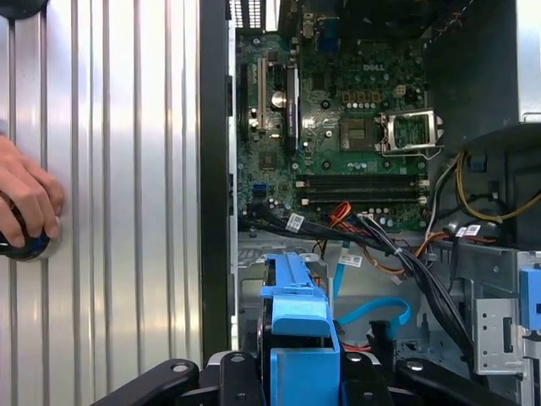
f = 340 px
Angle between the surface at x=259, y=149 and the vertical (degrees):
88 degrees
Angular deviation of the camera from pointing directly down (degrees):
2 degrees
